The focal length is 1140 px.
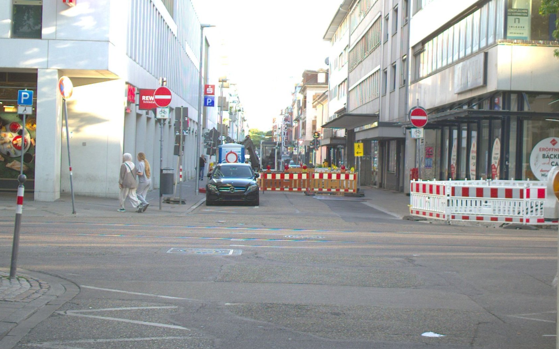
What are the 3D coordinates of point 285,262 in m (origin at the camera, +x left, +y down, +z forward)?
(-0.09, 1.31, 17.13)

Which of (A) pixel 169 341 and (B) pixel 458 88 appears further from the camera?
(B) pixel 458 88

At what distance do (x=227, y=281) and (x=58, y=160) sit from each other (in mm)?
19623

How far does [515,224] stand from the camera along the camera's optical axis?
95.3ft

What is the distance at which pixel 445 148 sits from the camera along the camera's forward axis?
47185 mm

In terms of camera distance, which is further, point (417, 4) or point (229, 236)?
point (417, 4)

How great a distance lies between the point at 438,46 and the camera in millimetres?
48262

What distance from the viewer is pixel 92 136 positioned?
36.4 meters

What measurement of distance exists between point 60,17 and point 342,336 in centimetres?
2443

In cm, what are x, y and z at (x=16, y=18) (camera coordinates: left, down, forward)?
(755, -445, 3284)

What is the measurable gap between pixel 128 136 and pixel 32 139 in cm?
313

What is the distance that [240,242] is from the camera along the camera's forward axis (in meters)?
21.5

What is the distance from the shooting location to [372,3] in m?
79.8

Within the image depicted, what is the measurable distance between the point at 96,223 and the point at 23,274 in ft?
37.2

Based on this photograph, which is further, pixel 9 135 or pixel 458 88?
pixel 458 88

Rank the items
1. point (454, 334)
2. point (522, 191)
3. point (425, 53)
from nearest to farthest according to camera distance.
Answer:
point (454, 334)
point (522, 191)
point (425, 53)

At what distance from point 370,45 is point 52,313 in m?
69.9

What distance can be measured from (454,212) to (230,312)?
761 inches

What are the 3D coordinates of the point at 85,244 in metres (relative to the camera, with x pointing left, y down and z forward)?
(3.33, 1.20, 19.63)

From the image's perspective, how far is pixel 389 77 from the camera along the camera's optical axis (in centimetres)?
6742

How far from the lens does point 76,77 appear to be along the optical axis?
35133mm

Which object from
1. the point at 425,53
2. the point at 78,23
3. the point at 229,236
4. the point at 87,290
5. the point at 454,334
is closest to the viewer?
the point at 454,334

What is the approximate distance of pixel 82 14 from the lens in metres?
32.9
